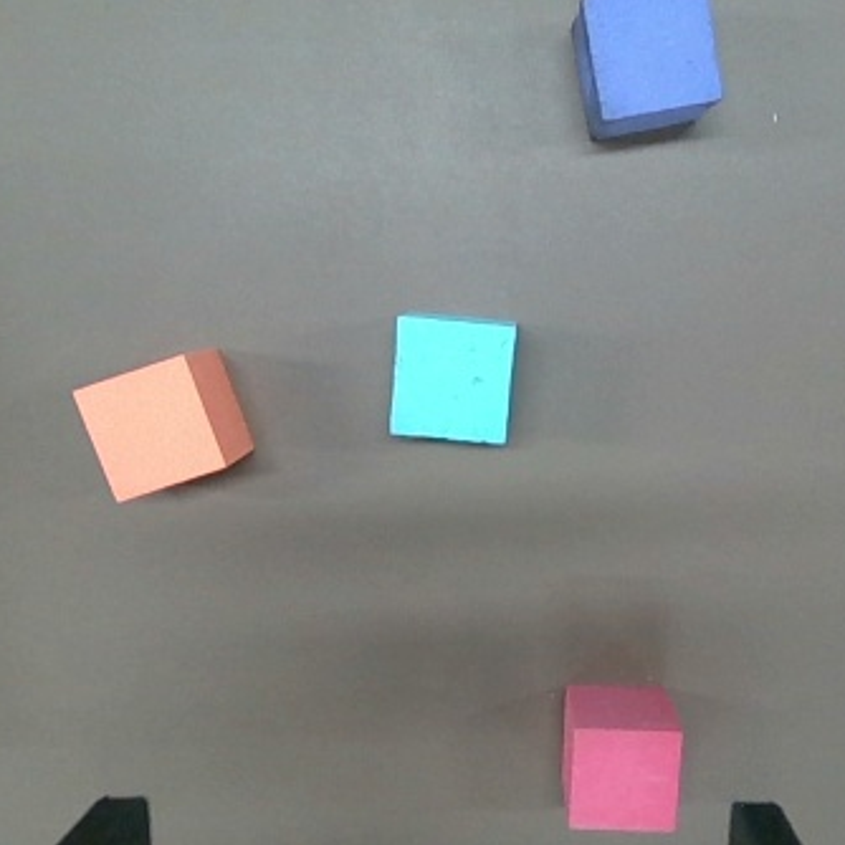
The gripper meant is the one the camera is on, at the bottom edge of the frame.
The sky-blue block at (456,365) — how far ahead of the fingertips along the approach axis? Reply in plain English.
That'd be 0.326 meters.

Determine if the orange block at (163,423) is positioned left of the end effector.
Yes.

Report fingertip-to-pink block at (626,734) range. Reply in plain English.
0.371 meters, roughly.

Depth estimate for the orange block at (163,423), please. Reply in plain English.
Roughly 0.483 meters.

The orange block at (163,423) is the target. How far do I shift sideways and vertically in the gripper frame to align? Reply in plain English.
Shift 0.159 meters left and 0.049 meters up.

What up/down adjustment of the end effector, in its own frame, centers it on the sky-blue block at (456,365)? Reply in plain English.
Moving 0.077 meters up aligns it.

